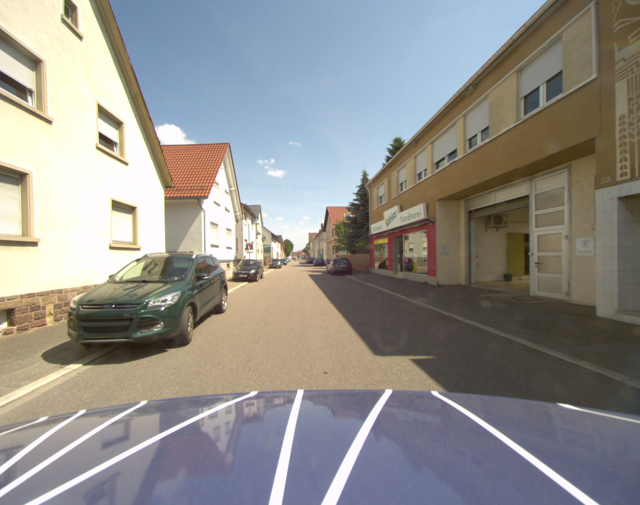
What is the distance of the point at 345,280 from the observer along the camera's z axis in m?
18.6

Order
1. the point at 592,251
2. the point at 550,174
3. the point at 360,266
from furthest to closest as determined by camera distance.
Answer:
the point at 360,266 > the point at 550,174 > the point at 592,251

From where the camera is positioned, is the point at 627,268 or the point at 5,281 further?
the point at 627,268

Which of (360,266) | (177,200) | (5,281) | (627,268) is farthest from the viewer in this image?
(360,266)

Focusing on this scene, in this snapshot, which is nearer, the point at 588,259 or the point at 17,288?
the point at 17,288

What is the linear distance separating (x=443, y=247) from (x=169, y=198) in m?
14.3

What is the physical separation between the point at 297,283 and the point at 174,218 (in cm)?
805

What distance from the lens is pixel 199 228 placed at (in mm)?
14416

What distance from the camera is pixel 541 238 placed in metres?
8.65

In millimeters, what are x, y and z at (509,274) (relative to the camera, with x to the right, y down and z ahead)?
(8622, 1015, 12693)

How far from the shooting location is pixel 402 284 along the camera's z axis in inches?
555

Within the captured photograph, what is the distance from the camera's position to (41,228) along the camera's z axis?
5.34 metres

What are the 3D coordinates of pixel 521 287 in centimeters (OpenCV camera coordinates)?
(811, 144, 1123)

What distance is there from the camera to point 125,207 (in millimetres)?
8147

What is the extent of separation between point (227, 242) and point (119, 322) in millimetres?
17201

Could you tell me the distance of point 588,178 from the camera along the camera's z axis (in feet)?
24.4

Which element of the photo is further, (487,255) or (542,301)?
(487,255)

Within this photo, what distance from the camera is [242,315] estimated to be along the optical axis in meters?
7.50

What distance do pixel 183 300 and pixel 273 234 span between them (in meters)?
59.1

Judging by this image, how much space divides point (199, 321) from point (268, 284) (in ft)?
36.0

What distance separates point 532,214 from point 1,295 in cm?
1374

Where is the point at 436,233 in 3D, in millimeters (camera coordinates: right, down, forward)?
(5252, -837, 12408)

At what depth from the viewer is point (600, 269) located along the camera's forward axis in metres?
6.05
